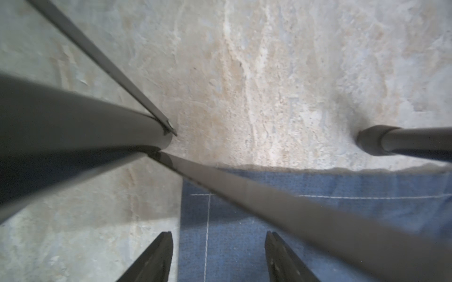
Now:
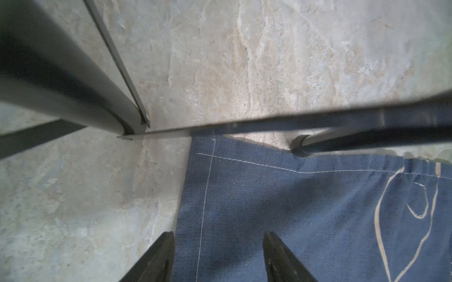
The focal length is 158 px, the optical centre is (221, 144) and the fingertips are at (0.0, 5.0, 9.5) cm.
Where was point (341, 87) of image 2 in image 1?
[397, 81]
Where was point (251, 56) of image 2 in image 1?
[249, 72]
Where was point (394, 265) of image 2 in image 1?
out of view
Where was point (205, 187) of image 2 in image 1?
[205, 231]
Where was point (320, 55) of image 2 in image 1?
[359, 40]
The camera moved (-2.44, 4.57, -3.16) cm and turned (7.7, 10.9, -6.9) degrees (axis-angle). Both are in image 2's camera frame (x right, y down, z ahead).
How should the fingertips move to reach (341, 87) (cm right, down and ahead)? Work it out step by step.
Match in image 1: (397, 81)
Lens distortion: small
With the camera's turn undone = (397, 81) rotated by (-7.7, -10.9, 6.9) degrees = (341, 128)
Disparity in y = 128 - 87 = 41 px
Pixels from centre = 128 - 144 = -16 px
Depth = (focal length * move down - pixels from centre * move ahead) / disparity = (158 * 4.57 - (-16) * (-3.16)) / 41 = (722.06 - 50.56) / 41 = 671.5 / 41 = 16.4 cm
Right of the camera: about 12.5 cm
Down from the camera: about -5.6 cm
From the fingertips = (right, down, depth) - fingertips = (12.5, -5.6, 16.4) - (0.0, 5.0, 9.5) = (12.5, -10.6, 6.9) cm
Between the fingers? no
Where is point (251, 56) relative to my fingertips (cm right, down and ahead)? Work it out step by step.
Match in image 1: (249, 72)
Lens distortion: small
With the camera's turn undone = (249, 72) rotated by (-7.7, -10.9, 6.9) degrees = (225, 99)
Disparity in y = 99 - 56 = 43 px
Pixels from centre = 99 - 144 = -45 px
Depth = (focal length * move down - pixels from centre * move ahead) / disparity = (158 * 4.57 - (-45) * (-3.16)) / 43 = (722.06 - 142.2) / 43 = 579.86 / 43 = 13.5 cm
Right of the camera: about 2.6 cm
Down from the camera: about -7.1 cm
From the fingertips = (right, down, depth) - fingertips = (2.6, -7.1, 13.5) - (0.0, 5.0, 9.5) = (2.6, -12.1, 4.0) cm
Between the fingers? no
